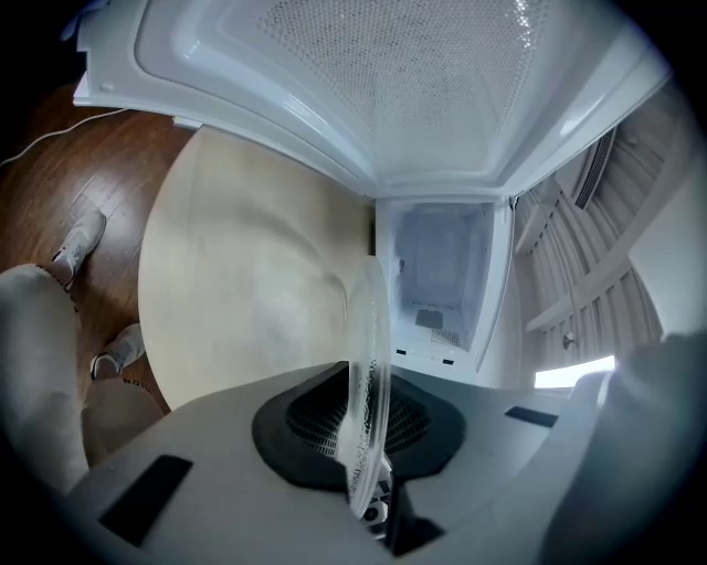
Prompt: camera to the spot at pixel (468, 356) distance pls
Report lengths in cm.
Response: about 28.4 centimetres

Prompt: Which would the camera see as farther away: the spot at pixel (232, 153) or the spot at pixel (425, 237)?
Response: the spot at pixel (425, 237)

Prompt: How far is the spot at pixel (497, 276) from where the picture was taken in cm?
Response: about 23.0 centimetres

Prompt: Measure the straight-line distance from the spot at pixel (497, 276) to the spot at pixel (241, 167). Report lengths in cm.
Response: about 36.2 centimetres

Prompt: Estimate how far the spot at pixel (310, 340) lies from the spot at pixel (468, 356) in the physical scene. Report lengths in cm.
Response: about 30.8 centimetres

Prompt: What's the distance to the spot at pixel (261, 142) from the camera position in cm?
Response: about 10.0 centimetres

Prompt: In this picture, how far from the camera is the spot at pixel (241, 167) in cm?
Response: about 10.0 centimetres

